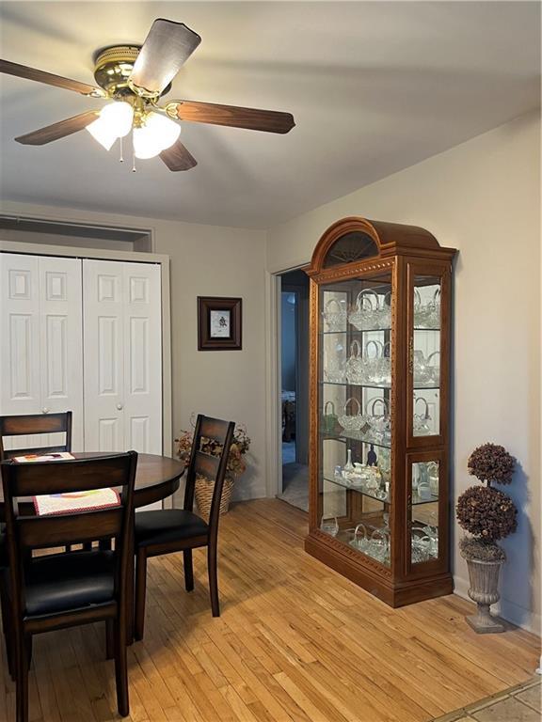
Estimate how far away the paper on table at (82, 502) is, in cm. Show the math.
Endpoints: (34, 506), (120, 497)
Real span ≈ 35.3 cm
Apparent span = √((120 - 34)² + (506 - 497)²) = 86 px
Focal length ≈ 540 px
Depth = focal length · real span / apparent span = 540 · 35.3 / 86 = 221.7 cm
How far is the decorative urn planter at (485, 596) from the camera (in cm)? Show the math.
Endpoints: (484, 561), (486, 633)
Real span ≈ 36.0 cm
Apparent span = √((486 - 484)² + (633 - 561)²) = 72 px
Depth = focal length · real span / apparent span = 540 · 36.0 / 72 = 270.0 cm
